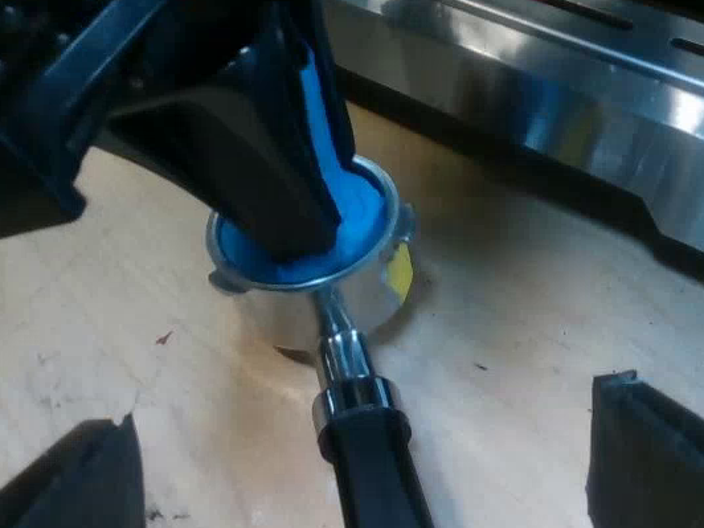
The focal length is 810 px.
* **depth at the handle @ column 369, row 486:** 7.9 inches
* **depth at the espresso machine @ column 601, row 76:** 9.5 inches
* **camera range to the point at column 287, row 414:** 9.7 inches
